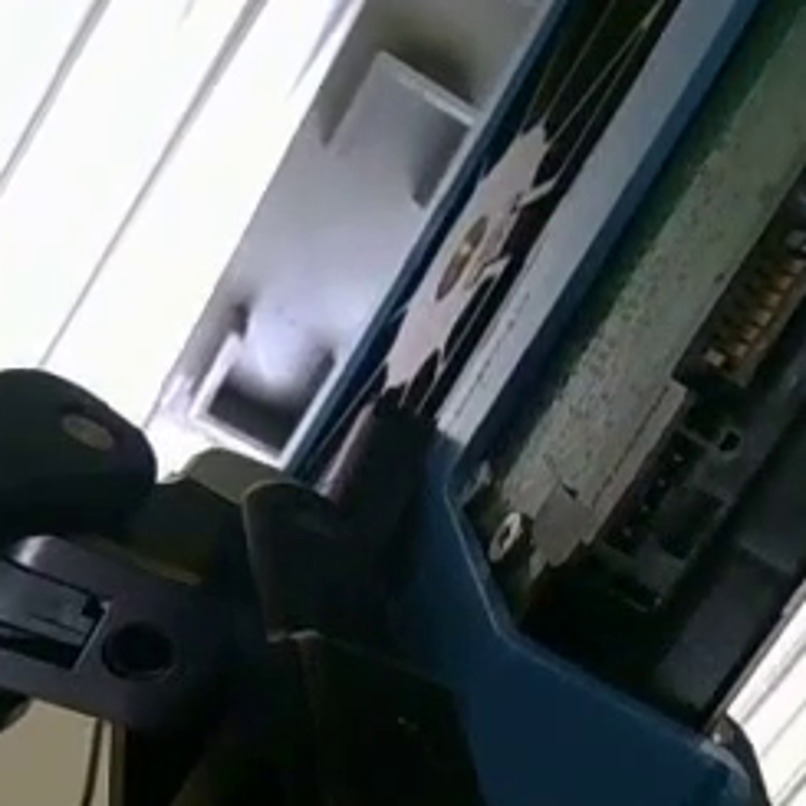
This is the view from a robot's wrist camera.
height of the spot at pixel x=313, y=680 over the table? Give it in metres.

0.366 metres

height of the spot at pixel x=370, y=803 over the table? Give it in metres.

0.377 metres

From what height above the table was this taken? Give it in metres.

0.450 metres

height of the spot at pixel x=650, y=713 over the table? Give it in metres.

0.347 metres

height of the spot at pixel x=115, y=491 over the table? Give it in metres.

0.344 metres

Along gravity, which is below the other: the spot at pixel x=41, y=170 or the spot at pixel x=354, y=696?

the spot at pixel x=41, y=170

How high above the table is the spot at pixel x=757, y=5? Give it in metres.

0.302 metres

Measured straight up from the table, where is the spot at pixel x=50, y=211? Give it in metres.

0.000 metres

